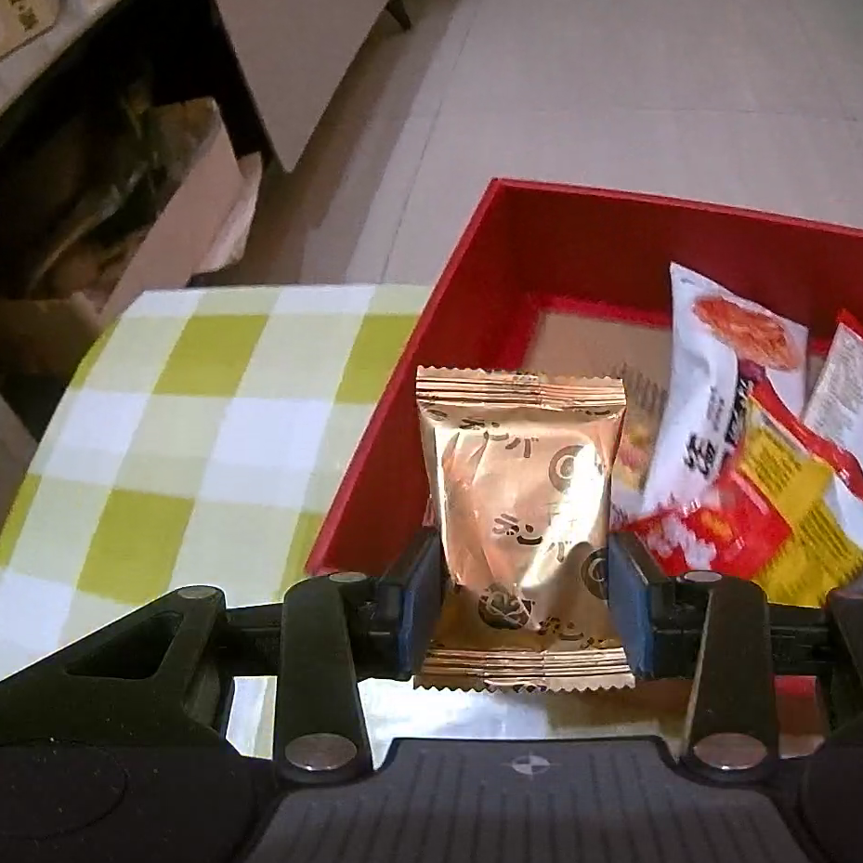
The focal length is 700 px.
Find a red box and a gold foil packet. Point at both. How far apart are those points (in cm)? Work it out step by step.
Red box: at (539, 246), depth: about 30.9 cm
Gold foil packet: at (518, 452), depth: about 16.1 cm
Difference across the image: about 7.9 cm
Depth difference = 30.9 - 16.1 = 14.8 cm
Distance = sqrt(difference across the image^2 + depth difference^2) = sqrt(7.9^2 + 14.8^2) = 16.8 cm
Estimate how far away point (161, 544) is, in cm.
27.5
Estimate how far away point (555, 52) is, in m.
0.998
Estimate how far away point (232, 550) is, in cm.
27.1
